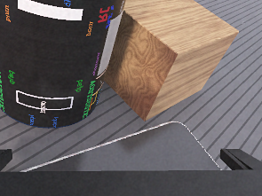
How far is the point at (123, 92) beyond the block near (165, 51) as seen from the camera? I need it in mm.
Around 39 millimetres, I think.
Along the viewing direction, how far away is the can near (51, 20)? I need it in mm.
Roughly 101 millimetres.
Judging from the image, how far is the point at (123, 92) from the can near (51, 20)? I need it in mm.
My estimate is 90 millimetres.
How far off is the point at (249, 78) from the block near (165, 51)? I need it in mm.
I'd say 150 millimetres.
